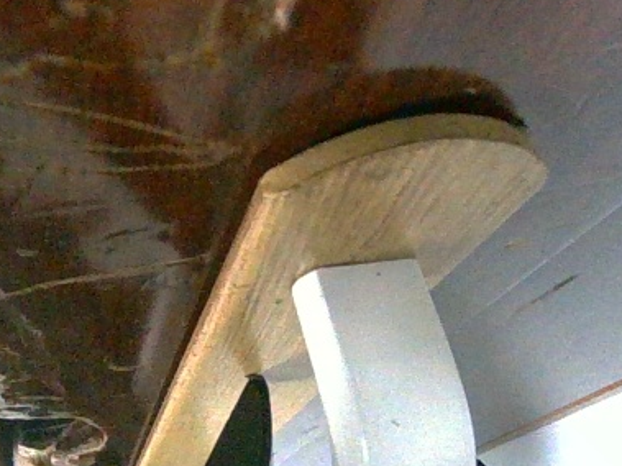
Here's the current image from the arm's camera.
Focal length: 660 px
Need depth of the tan oval plate seen at [376, 205] from the camera.
[A] 6 cm
[B] 3 cm
[A] 6 cm

Range to the surface at [163, 422]?
[A] 19 cm
[B] 6 cm
[C] 11 cm
[C] 11 cm

camera to the surface at [260, 242] distance pls
[A] 12 cm
[B] 6 cm
[C] 17 cm
[D] 9 cm
[B] 6 cm

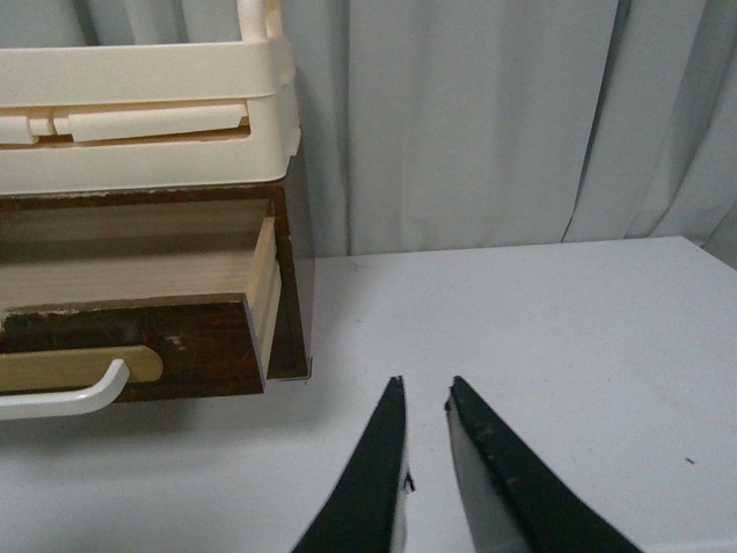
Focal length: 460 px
Need depth of the drawer seen at [195, 348] from the camera.
[A] 19 cm
[B] 43 cm
[C] 29 cm
[D] 64 cm
[C] 29 cm

Range to the surface at [268, 102]?
[A] 36 cm
[B] 20 cm
[A] 36 cm

camera to the surface at [185, 311] distance pls
[A] 49 cm
[B] 27 cm
[B] 27 cm

